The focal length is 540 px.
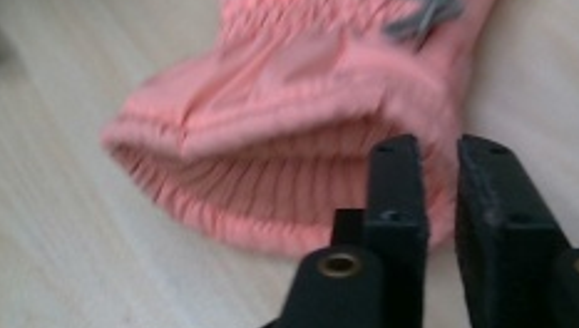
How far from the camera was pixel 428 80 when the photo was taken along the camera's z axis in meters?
0.125

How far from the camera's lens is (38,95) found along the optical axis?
23.3 cm

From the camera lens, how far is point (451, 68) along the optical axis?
0.494 feet

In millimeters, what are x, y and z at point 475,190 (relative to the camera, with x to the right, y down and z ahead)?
(29, 4, 81)

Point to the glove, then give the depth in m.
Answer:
(354, 28), 0.149 m

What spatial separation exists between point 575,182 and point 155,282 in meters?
0.129

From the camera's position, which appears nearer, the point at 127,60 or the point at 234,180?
the point at 234,180

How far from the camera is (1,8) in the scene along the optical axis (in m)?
0.272

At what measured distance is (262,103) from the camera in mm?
131

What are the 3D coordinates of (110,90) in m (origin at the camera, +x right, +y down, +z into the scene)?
(-0.067, -0.029, 0.221)

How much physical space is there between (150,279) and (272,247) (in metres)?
0.041

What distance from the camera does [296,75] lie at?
5.00 inches

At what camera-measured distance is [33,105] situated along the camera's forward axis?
231 mm

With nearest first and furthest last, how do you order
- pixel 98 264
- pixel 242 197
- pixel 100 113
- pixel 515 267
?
pixel 515 267
pixel 242 197
pixel 98 264
pixel 100 113

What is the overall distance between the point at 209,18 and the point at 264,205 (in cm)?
10.0

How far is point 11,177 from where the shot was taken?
0.216m

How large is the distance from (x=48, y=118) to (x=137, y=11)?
0.057 metres

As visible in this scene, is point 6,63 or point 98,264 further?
point 6,63
